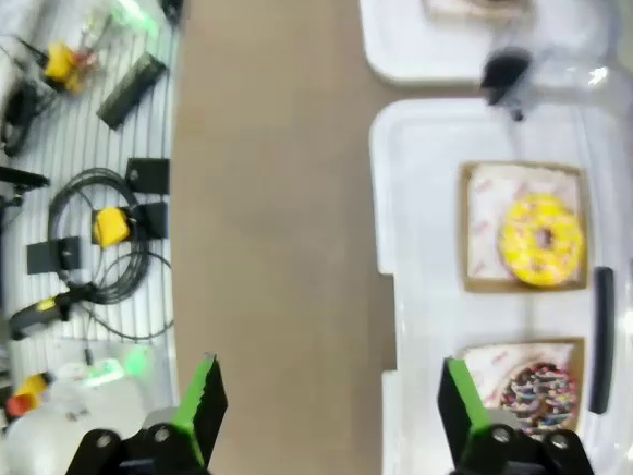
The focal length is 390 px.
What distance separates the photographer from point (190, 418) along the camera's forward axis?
0.333ft

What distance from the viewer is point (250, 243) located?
0.430 m

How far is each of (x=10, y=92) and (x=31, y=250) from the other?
1.198 ft

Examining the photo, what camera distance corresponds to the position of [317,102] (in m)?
0.434

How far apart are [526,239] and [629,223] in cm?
15.4

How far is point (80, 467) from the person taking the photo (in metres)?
0.072

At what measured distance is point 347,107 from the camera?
1.406 feet

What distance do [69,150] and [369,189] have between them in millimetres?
594

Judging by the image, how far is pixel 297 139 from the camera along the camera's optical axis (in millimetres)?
433

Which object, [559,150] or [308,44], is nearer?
[559,150]

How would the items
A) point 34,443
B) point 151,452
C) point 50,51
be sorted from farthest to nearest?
point 50,51 → point 34,443 → point 151,452

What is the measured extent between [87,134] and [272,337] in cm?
54.2

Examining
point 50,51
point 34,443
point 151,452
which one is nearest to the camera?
point 151,452

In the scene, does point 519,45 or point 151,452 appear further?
point 519,45

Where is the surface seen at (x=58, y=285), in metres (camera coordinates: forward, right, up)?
(0.616, -0.475, -0.085)

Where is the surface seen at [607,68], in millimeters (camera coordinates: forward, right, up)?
(371, 369, 220)

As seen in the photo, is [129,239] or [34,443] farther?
[129,239]

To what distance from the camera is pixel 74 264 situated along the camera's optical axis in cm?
61.1

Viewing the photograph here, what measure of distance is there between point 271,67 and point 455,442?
446mm

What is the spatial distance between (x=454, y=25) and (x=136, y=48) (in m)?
0.570

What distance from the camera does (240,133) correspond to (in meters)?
0.444

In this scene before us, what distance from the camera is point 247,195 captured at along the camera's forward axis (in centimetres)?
43.5

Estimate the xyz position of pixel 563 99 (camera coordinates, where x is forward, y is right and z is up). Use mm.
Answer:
(375, 285, 162)
